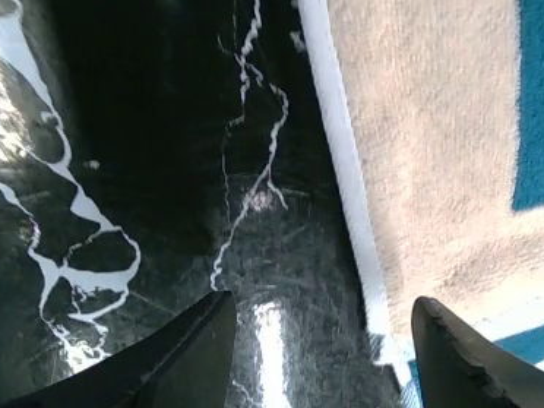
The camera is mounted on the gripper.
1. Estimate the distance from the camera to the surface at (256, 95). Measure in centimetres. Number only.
14.0
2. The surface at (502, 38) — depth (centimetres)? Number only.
14.1
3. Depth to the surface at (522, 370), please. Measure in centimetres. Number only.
8.9
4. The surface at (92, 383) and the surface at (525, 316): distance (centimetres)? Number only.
15.2
